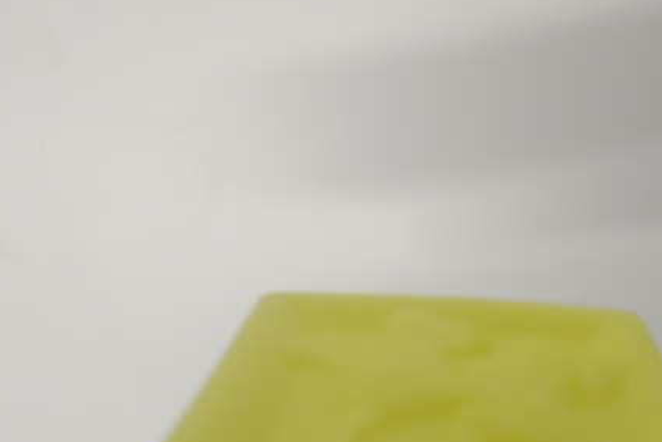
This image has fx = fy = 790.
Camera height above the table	28.9 centimetres
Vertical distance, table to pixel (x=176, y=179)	0.0 centimetres
